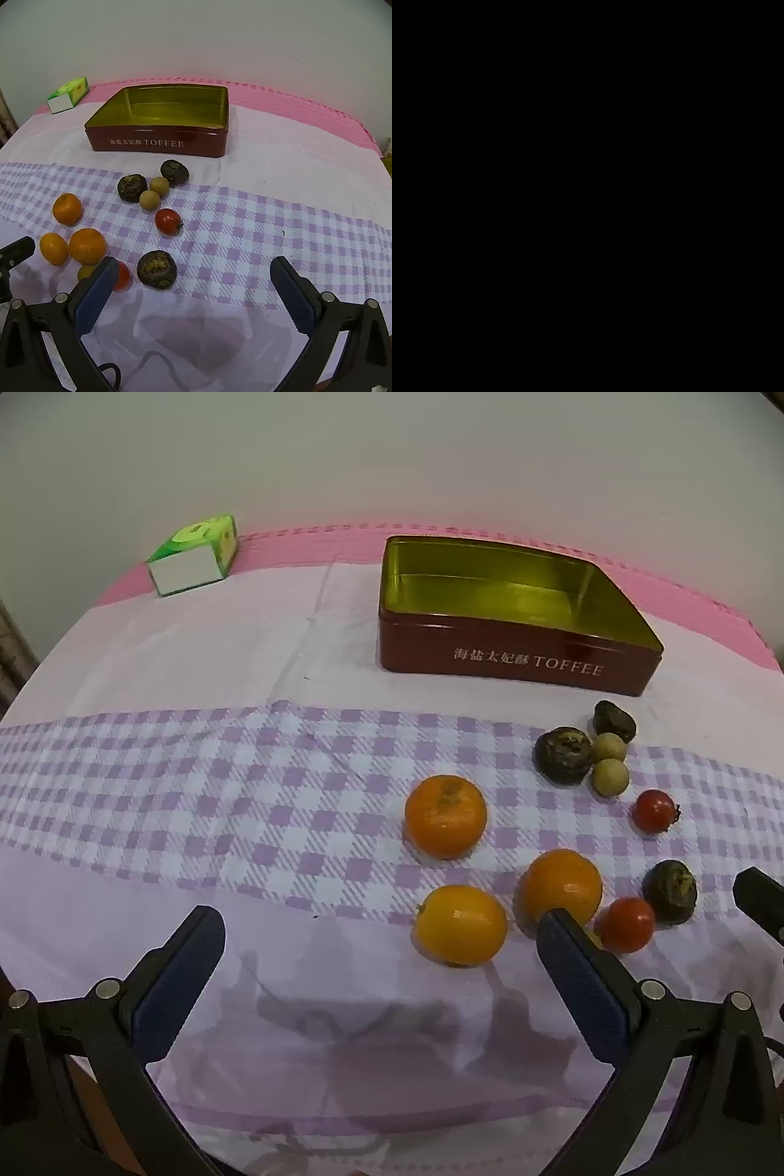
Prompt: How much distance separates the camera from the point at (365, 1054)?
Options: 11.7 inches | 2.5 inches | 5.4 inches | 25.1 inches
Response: 5.4 inches

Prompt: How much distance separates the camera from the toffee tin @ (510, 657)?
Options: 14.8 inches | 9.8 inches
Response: 9.8 inches

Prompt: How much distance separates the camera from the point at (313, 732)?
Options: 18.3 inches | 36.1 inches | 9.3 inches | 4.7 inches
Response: 9.3 inches

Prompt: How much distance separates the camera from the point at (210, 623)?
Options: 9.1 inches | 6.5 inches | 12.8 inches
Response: 12.8 inches

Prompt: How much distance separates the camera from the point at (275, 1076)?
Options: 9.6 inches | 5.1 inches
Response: 5.1 inches

